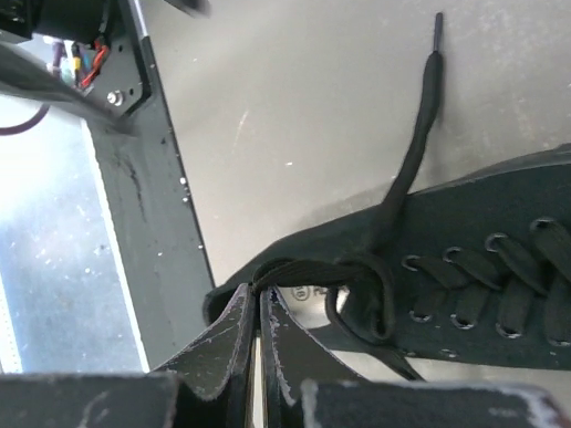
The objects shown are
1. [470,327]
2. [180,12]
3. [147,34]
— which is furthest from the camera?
[147,34]

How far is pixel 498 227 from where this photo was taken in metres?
0.173

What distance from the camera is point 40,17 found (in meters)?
0.337

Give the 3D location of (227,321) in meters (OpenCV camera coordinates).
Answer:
(-0.014, 0.027, 0.106)

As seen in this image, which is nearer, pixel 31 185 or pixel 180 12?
pixel 180 12

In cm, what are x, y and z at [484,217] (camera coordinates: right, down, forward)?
(8.0, 0.2, 17.8)

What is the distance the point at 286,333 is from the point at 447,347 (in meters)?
0.113

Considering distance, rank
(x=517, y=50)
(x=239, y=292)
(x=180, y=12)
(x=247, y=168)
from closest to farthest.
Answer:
(x=239, y=292) → (x=517, y=50) → (x=247, y=168) → (x=180, y=12)

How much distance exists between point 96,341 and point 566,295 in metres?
0.444

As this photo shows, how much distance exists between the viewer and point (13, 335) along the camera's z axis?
2.022 ft

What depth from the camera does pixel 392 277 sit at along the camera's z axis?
0.573 ft

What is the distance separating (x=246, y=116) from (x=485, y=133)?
0.515 feet

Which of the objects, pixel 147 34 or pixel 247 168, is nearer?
pixel 247 168

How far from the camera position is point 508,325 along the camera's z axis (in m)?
0.162

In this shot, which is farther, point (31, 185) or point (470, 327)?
point (31, 185)

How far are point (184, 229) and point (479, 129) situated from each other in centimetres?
23.3

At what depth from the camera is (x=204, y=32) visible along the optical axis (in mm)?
322

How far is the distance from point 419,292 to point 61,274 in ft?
1.494

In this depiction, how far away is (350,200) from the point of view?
25.8 centimetres

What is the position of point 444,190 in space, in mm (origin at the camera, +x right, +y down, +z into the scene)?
(70, -10, 194)

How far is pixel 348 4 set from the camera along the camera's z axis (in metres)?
0.249

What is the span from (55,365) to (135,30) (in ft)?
1.373

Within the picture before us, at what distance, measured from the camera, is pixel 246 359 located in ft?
0.280
